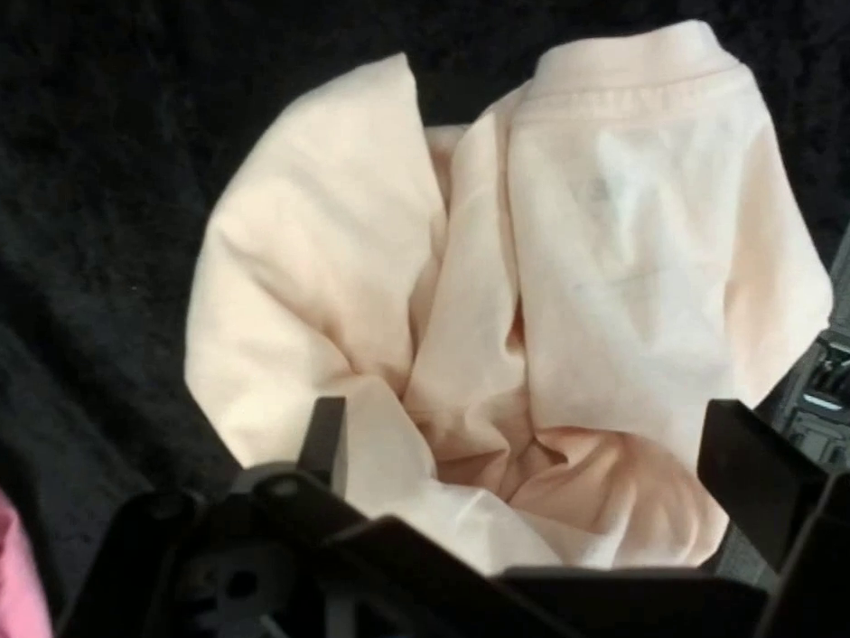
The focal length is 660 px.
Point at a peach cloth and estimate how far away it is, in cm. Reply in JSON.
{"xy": [532, 276], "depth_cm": 21.6}
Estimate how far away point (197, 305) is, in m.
0.212
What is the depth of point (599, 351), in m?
0.214
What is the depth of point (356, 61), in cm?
25.1
